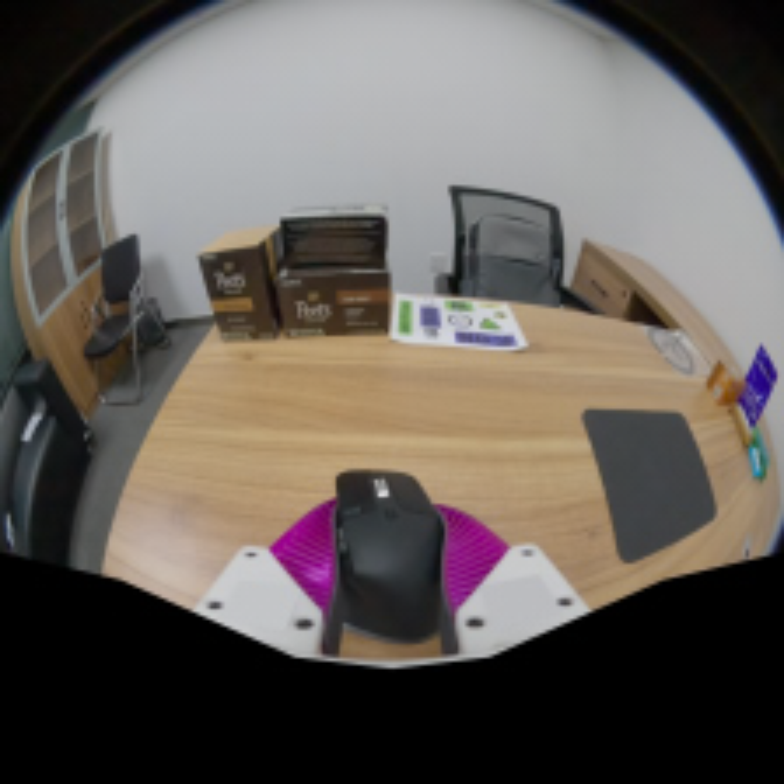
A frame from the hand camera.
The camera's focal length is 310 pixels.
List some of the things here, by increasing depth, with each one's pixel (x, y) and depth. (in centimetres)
- brown cardboard box: [239, 267], 32.8 cm
- brown cardboard box: [327, 299], 37.9 cm
- white printed paper sheet: [414, 316], 46.4 cm
- black mesh office chair: [509, 246], 79.2 cm
- wooden cabinet: [603, 274], 97.1 cm
- wooden drawer cabinet: [593, 278], 105.5 cm

